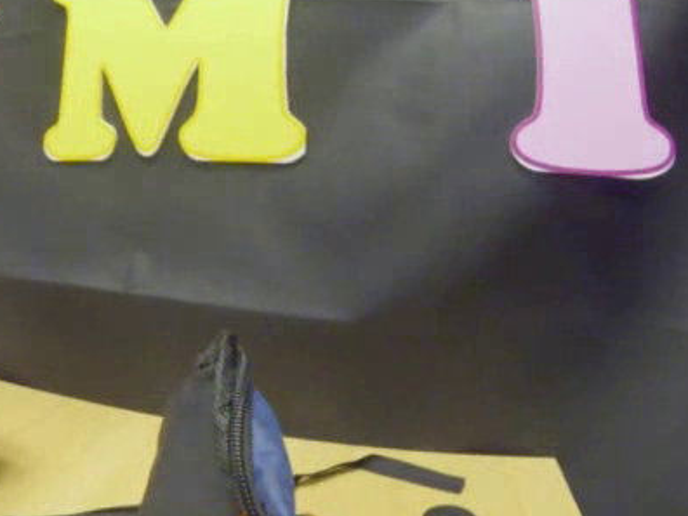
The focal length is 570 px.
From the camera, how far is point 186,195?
2.065ft

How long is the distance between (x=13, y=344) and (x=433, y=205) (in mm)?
607

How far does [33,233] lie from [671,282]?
765 mm

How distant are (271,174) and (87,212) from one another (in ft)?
0.815

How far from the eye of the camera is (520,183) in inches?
20.94

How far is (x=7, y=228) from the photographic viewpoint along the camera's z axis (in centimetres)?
68.7

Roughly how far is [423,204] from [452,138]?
3.16 inches

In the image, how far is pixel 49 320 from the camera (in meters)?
0.685

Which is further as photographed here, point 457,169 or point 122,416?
point 122,416

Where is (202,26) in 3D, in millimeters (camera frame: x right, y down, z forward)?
(-156, -314, 611)

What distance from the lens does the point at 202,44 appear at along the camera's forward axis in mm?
614

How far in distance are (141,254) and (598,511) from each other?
65.9 centimetres

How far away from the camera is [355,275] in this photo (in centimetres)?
59.1

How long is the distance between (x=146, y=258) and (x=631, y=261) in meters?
0.535

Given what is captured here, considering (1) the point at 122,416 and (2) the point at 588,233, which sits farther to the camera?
(1) the point at 122,416

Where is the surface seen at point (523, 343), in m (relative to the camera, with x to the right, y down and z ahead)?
(0.192, 0.096, 0.576)

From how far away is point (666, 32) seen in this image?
1.530 feet

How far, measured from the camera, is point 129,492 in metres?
0.514

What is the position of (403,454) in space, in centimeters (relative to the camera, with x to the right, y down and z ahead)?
(7.6, 25.8, 63.4)

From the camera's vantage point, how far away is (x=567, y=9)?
1.609 feet
